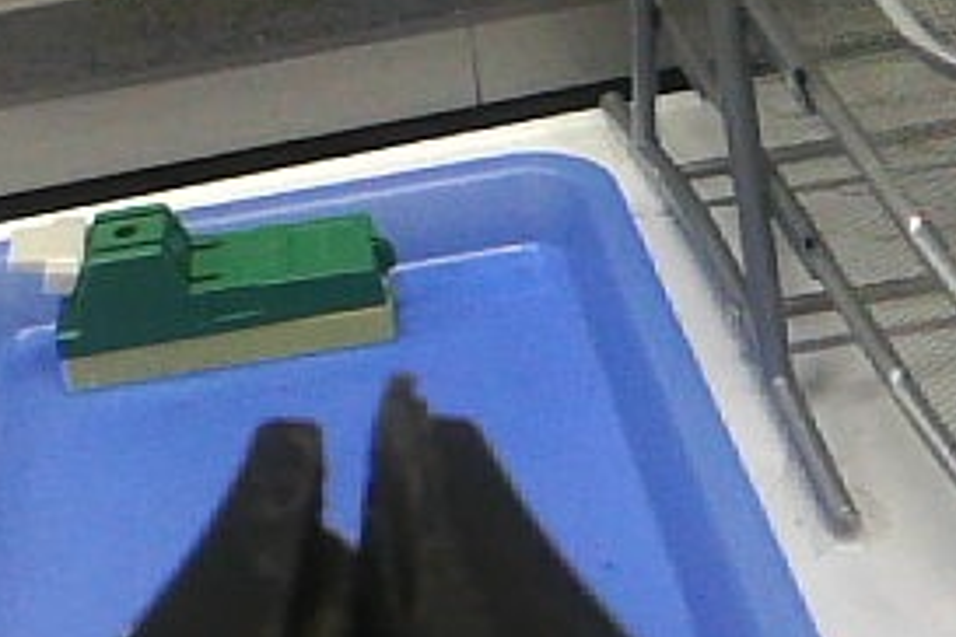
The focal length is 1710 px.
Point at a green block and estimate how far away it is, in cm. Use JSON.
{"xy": [166, 302], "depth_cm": 59.6}
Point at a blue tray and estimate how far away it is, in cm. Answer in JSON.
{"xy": [33, 509], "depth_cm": 55.5}
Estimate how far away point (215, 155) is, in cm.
74.6
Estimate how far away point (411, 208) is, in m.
0.65
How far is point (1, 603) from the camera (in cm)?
51.6
